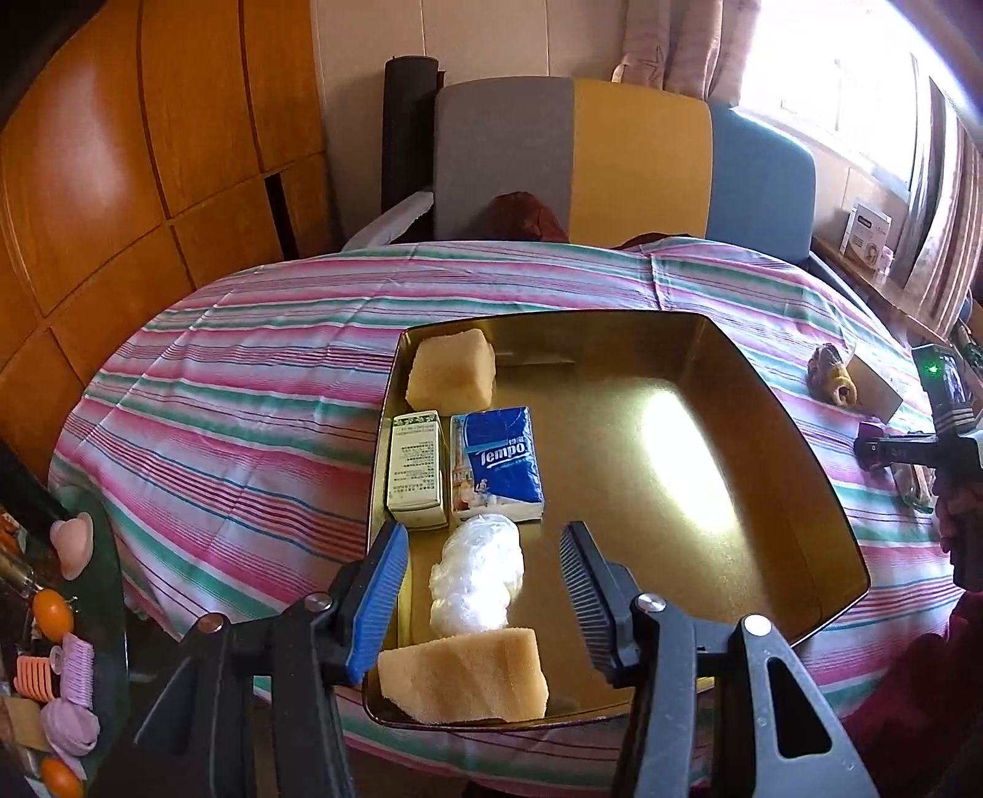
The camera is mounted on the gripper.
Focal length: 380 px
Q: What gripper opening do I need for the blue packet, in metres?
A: 0.051
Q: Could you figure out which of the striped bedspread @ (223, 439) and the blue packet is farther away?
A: striped bedspread
